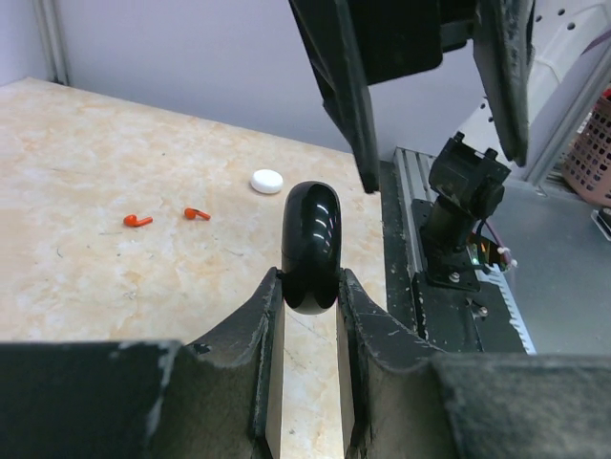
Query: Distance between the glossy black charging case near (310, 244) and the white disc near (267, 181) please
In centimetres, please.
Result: 44.6
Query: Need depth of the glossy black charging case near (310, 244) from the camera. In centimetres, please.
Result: 12.1
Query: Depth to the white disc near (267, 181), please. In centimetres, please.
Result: 55.5
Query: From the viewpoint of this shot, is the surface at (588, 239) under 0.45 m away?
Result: nope
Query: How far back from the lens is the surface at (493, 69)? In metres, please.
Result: 0.123
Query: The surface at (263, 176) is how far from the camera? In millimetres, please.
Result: 561
